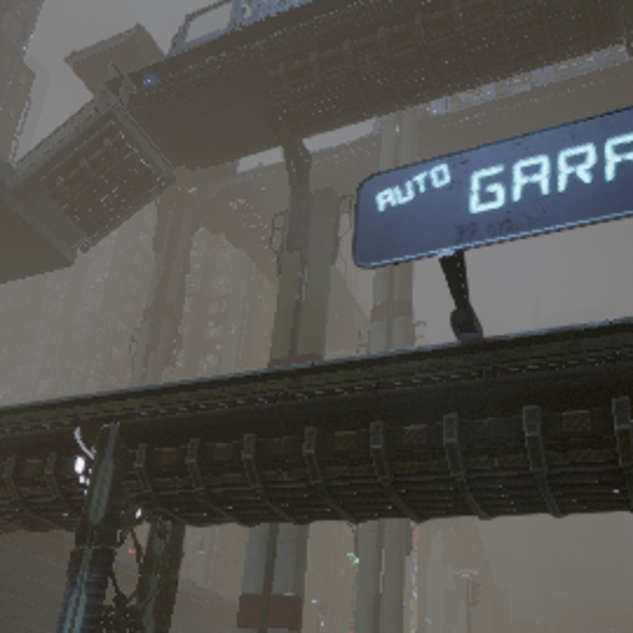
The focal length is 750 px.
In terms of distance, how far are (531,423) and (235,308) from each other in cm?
6155

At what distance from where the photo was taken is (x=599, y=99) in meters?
46.2

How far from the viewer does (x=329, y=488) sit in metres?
14.4

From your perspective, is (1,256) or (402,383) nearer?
(402,383)

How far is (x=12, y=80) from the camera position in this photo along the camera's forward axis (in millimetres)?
50551

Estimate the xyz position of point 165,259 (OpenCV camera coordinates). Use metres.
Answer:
(-10.25, -3.66, 49.90)

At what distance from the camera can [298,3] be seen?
97.4ft

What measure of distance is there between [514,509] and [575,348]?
3.38 meters

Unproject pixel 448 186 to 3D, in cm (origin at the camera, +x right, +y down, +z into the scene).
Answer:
(213, -209, 1309)

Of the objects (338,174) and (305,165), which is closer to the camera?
(305,165)

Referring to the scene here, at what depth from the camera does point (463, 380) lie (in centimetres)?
1351

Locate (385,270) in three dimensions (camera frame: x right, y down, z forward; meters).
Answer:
(3.62, -2.32, 42.73)

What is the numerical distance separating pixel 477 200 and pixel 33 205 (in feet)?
86.0

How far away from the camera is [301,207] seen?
31.9 meters

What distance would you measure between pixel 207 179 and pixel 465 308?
137 ft

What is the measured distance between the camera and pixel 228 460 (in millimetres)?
15040

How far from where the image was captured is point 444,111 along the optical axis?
4936 cm

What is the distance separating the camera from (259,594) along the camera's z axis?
78.6 feet

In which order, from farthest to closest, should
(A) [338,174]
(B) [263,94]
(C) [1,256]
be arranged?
(A) [338,174] > (C) [1,256] > (B) [263,94]

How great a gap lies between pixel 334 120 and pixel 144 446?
18470 mm

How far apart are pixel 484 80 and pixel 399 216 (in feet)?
62.3

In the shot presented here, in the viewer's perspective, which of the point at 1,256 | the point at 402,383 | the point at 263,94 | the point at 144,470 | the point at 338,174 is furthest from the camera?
the point at 338,174

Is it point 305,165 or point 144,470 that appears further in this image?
point 305,165
